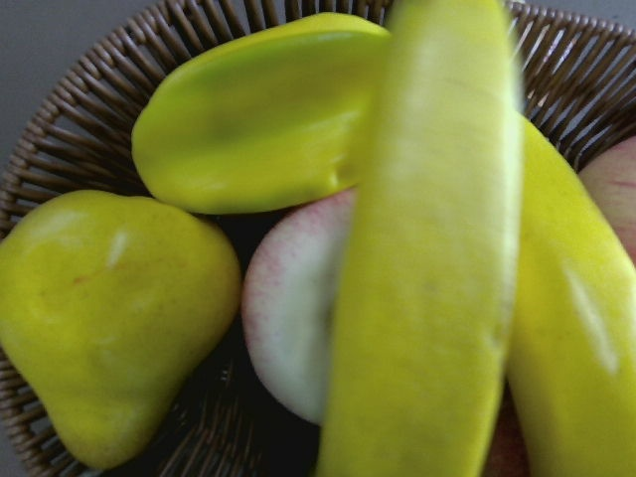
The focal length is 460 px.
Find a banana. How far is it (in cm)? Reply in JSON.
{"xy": [422, 317], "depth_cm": 11.0}
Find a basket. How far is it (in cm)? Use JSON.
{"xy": [224, 427], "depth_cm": 19.3}
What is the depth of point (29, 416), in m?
0.158
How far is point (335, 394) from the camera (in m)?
0.115
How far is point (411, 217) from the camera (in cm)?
11.5
